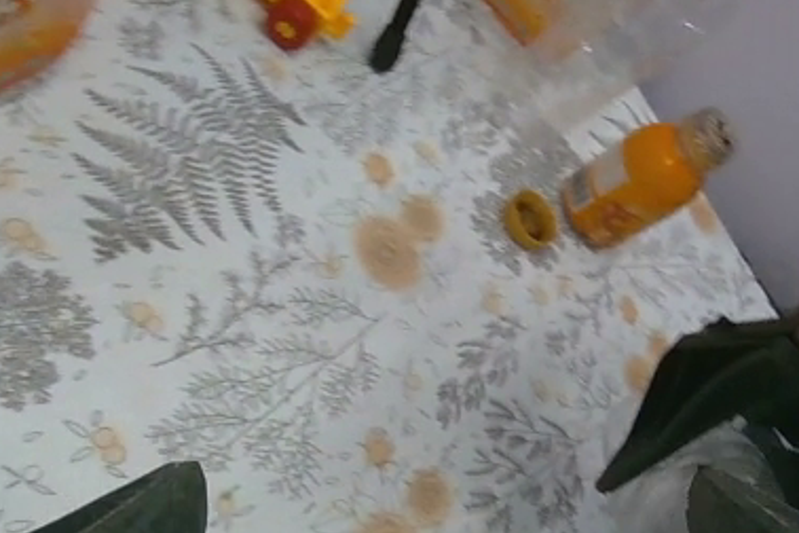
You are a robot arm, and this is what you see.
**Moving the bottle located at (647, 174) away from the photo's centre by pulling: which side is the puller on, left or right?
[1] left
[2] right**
2

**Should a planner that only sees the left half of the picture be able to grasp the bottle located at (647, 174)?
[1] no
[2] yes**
1

